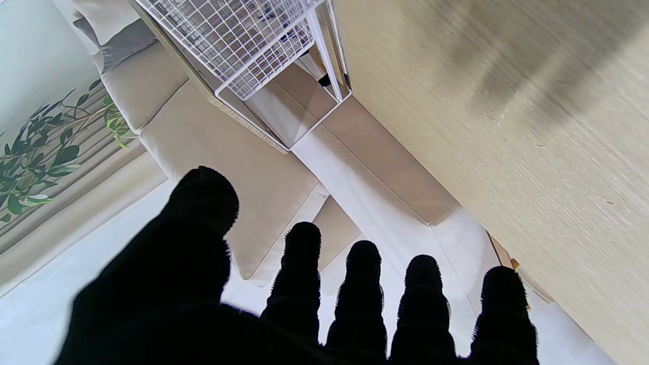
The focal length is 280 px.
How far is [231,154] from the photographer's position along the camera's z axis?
560 mm

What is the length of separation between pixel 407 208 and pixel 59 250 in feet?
2.547

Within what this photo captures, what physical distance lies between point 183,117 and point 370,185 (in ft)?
1.364

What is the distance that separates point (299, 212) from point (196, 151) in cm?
24.6

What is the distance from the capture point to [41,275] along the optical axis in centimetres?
62.0

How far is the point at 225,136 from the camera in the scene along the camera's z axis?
0.568 meters

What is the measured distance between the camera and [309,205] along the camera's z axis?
0.537m

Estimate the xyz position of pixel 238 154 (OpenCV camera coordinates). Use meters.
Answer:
(-0.187, -0.061, 0.560)

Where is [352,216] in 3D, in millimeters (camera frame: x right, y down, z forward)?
(41, 58, 507)

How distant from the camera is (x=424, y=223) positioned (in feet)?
1.622

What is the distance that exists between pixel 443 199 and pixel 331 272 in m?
0.240

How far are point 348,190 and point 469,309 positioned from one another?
0.954ft

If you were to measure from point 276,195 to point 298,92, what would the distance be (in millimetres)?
208

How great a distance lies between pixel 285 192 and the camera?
54.1 cm

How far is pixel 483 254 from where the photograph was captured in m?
0.482

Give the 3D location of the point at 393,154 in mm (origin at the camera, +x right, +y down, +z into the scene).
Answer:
(116, -56, 512)

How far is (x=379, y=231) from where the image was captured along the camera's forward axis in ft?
1.637

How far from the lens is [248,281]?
508 mm
